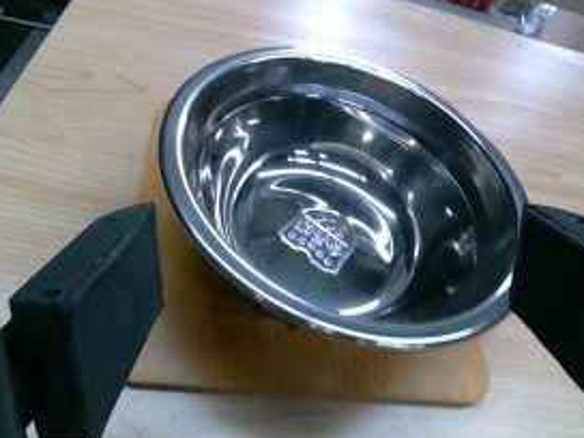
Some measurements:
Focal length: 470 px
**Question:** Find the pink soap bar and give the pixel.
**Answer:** I don't see any pink soap bar in this image.

**Question:** Check if point (479, 91) is closer to camera than point (205, 228).
**Answer:** Nope

**Question:** Length of the straight line joining point (548, 24) and the bowl near (346, 194)?
**Answer:** 2.157 metres

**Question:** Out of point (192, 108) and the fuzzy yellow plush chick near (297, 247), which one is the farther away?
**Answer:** I can't answer that: there isn't a fuzzy yellow plush chick in the photo.

